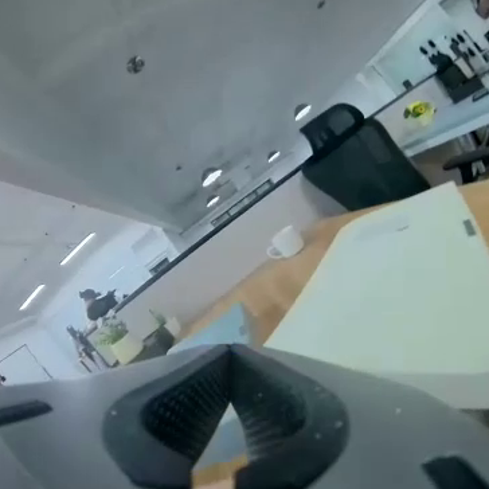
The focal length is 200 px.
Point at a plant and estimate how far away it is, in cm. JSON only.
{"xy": [113, 329], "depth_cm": 60.4}
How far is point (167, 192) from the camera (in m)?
5.31
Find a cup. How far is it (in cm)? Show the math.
Pixel: (286, 243)
Edge pixels: (269, 256), (299, 233)
Span in the image = sqrt((299 - 269)^2 + (256 - 233)^2) = 38 px
True span ≈ 13.8 cm
Depth = focal length * true span / span in the image = 200 * 13.8 / 38 = 72.6 cm
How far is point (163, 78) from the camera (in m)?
2.50
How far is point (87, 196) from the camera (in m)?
1.85
